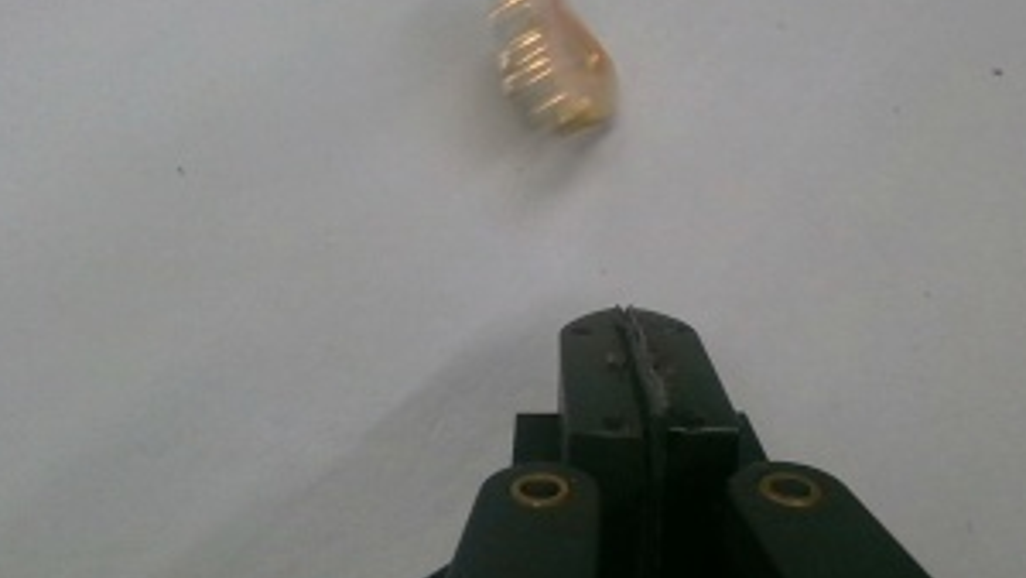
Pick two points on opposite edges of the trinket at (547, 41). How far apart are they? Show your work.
Actual span ~ 1.9 cm
Endpoints: (496, 46), (595, 37)
Span in the image = sqrt((595 - 496)**2 + (46 - 37)**2) = 99 px
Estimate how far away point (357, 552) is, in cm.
10.1
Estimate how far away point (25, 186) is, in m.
0.117
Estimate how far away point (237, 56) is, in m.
0.130
